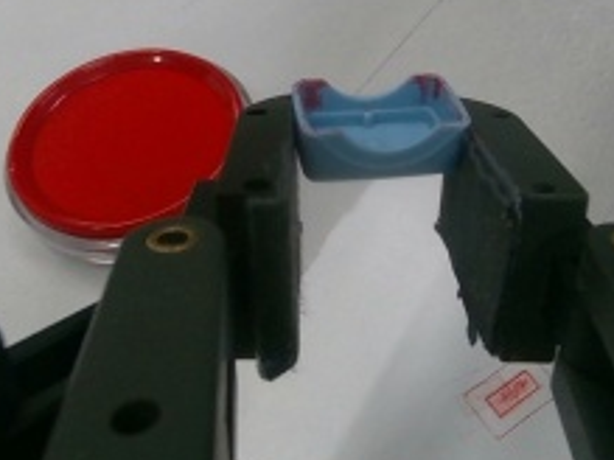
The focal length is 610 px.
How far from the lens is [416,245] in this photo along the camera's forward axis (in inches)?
7.13

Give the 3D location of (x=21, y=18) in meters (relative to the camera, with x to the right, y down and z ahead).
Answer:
(-0.119, -0.088, 0.254)

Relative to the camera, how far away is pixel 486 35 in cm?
22.8

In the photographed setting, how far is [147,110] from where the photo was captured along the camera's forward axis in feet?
0.665

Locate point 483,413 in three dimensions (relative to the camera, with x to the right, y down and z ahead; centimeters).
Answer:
(4.5, 4.6, 15.4)

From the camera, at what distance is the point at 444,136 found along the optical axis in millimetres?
82

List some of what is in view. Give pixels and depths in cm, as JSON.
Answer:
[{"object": "small light-blue plastic cap", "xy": [379, 127], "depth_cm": 8.5}, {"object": "red-printed label", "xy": [506, 394], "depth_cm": 15.6}]

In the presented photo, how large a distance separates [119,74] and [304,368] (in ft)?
0.397

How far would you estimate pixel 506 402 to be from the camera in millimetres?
155

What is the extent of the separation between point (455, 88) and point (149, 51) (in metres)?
0.108

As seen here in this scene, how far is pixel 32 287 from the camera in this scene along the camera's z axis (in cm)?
18.5

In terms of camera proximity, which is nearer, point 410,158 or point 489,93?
point 410,158

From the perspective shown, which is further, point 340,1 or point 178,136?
point 340,1

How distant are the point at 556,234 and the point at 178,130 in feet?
0.492

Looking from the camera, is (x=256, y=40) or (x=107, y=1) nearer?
(x=256, y=40)

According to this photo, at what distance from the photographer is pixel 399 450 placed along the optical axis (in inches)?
5.95

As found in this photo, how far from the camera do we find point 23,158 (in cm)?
19.3

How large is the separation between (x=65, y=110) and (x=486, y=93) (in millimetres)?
144
